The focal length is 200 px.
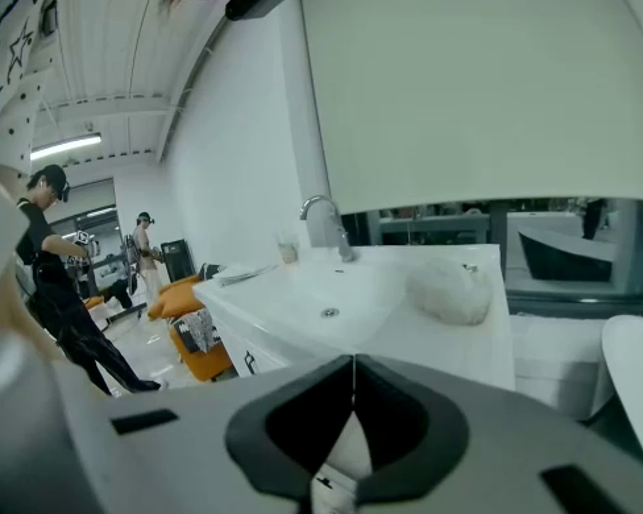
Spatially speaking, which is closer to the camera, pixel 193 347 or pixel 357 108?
pixel 357 108

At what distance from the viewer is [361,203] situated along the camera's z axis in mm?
912

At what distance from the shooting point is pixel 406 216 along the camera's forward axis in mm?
1364

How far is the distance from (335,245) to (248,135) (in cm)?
86.2

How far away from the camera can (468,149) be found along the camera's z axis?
52.9cm

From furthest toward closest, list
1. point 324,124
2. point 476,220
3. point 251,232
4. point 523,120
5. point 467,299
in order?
point 251,232, point 476,220, point 324,124, point 523,120, point 467,299

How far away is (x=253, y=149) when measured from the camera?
1093 mm

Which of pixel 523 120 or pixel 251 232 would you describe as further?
pixel 251 232

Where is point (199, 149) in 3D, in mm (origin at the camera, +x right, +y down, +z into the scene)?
(-1233, -1037, 1729)

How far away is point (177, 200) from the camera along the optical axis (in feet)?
9.532

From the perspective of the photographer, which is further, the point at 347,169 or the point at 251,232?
the point at 251,232

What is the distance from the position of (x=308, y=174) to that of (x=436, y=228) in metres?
0.914

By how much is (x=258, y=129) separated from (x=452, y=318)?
1247mm

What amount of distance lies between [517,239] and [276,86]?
5.992ft

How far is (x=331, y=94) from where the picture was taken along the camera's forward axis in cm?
83.4

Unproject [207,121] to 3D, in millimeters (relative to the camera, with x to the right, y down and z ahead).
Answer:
(-1046, -1169, 1488)

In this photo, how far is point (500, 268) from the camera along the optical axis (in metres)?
0.367

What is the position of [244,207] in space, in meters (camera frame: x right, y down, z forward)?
(-0.531, -0.332, 1.328)

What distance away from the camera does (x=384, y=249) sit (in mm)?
695

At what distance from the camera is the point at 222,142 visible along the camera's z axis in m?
1.361

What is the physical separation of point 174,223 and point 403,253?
12.980ft

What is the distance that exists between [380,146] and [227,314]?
0.834 meters

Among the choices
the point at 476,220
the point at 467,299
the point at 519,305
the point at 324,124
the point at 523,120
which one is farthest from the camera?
the point at 476,220
